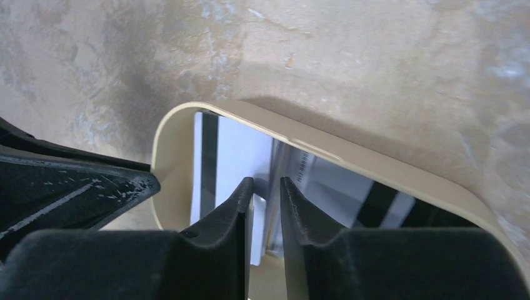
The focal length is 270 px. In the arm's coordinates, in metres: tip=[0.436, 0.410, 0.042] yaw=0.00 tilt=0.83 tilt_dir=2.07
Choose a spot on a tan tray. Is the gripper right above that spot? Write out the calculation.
Tan tray: pixel (404, 177)
Spot straight below the gripper: (267, 182)
Error right in the image ≈ 0.068 m
Error up in the image ≈ 0.012 m
Image right, in the arm's axes = (cos(yaw), sin(yaw)) = (cos(0.00), sin(0.00)) = (1.000, 0.000)
Image up, in the arm's axes = (-sin(yaw), cos(yaw)) = (0.000, 1.000)
Move = error right × image right + error up × image up = 0.068 × (1.000, 0.000) + 0.012 × (0.000, 1.000) = (0.068, 0.012) m
Goal = tip + move = (0.436, 0.410) + (0.068, 0.012) = (0.504, 0.422) m
Distance to move = √(0.068² + 0.012²) = 0.069 m
Lined up (within 0.02 m)? 0.069 ≥ 0.02, so no
